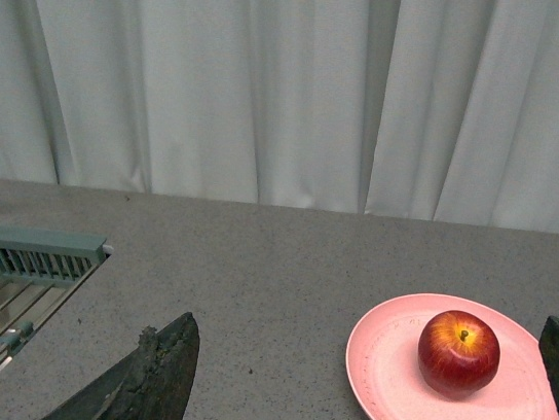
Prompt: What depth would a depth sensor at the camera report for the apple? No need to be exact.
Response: I'd estimate 38 cm.

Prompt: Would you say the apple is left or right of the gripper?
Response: Confirmed: right.

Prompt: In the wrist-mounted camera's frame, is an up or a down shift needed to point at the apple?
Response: Shift down.

